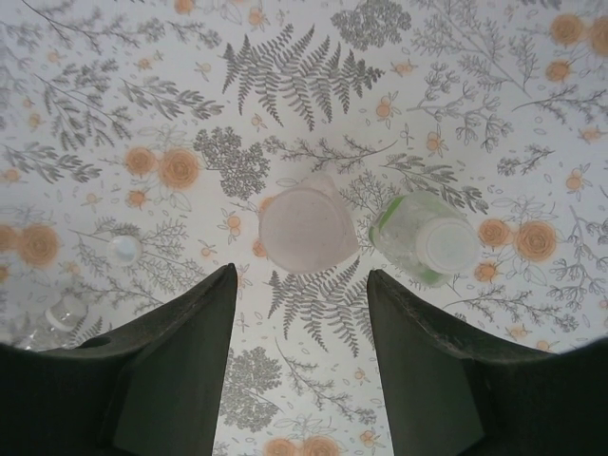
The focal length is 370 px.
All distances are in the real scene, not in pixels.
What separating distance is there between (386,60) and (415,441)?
1.155 feet

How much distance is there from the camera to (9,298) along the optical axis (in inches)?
15.56

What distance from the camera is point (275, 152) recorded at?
0.371 metres

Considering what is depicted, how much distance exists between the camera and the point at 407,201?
0.862ft

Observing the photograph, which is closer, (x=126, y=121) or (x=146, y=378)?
(x=146, y=378)

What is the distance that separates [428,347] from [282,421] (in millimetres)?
359

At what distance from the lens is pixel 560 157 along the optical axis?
0.355 meters

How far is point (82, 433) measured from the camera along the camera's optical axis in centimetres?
5.3

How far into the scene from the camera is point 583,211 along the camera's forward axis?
35.6cm

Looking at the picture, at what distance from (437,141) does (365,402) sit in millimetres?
270

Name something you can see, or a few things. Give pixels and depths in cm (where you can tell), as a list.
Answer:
- green bottle (408, 237): 23.2 cm
- clear upright bottle (445, 245)

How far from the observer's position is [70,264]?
1.278 feet

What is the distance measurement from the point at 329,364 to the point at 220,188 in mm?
209

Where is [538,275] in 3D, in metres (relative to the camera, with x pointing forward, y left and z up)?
(0.362, -0.227, -0.048)

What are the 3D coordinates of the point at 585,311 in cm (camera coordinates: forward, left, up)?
(36.0, -27.3, -8.2)

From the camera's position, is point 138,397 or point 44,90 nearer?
point 138,397

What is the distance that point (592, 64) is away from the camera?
0.350m

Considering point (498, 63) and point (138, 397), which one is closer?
point (138, 397)
